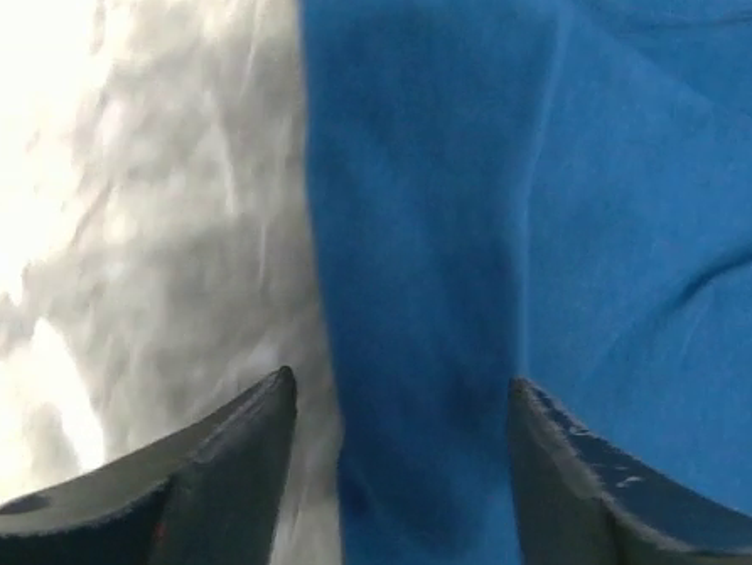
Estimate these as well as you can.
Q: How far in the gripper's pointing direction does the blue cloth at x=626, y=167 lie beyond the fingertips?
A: Roughly 6.3 centimetres
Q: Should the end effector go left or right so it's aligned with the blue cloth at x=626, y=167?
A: Right
